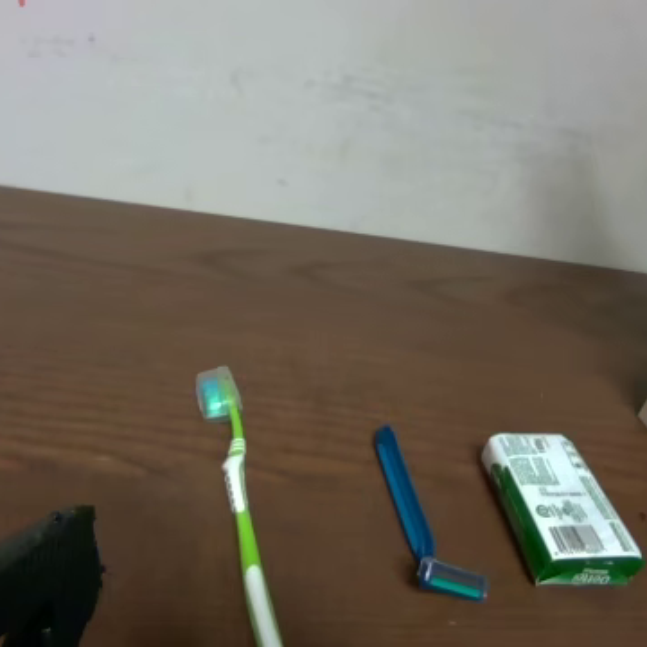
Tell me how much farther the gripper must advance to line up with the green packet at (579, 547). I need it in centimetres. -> Approx. 13.8 cm.
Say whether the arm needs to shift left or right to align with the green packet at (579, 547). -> Right.
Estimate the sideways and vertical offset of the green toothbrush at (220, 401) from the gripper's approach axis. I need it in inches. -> 3.4 in to the left, then 4.7 in down.
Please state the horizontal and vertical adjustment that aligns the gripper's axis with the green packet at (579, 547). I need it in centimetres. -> 10.6 cm to the right, then 15.2 cm down.
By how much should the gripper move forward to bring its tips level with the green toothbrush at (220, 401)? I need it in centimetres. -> Approx. 21.9 cm.
